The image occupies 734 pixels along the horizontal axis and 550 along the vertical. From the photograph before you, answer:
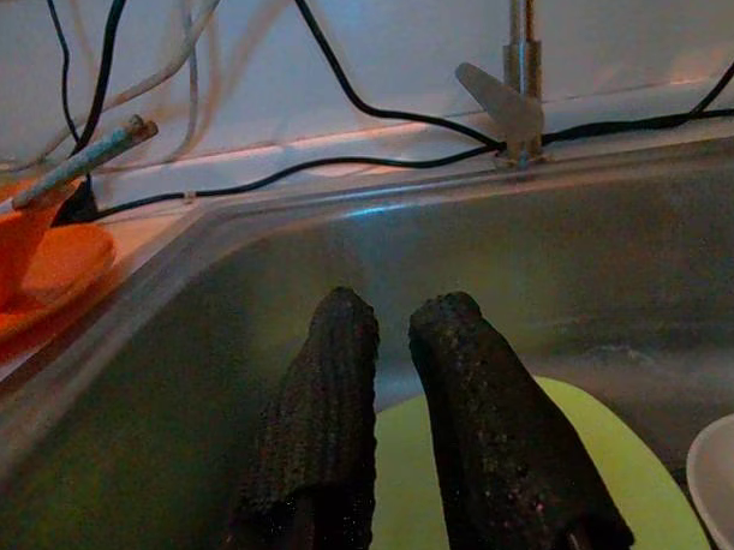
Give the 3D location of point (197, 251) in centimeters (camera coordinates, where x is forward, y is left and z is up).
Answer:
(32.8, 11.6, 1.6)

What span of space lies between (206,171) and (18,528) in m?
0.339

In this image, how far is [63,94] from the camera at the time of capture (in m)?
0.416

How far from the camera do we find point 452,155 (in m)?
0.410

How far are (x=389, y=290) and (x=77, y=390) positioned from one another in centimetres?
22.0

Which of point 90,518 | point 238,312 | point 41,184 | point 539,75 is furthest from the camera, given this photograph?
point 539,75

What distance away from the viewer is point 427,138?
0.410m

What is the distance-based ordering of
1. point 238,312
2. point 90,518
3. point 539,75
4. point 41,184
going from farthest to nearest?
point 539,75, point 238,312, point 41,184, point 90,518

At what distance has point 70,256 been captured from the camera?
0.302 meters

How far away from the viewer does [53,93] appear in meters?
0.417

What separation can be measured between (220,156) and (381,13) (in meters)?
0.187

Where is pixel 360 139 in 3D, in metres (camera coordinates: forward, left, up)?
(0.421, 0.006, 0.119)

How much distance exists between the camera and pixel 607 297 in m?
0.366

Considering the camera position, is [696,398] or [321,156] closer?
[696,398]

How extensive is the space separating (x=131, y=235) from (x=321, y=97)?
194mm

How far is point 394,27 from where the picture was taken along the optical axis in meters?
0.381

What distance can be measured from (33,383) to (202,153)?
29.0 centimetres

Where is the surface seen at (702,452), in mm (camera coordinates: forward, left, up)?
(283, -197, -104)

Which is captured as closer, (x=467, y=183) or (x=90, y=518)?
(x=90, y=518)

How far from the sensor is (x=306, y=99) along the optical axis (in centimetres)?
41.4

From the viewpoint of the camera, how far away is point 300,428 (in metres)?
0.063

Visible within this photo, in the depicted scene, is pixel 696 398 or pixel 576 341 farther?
pixel 576 341
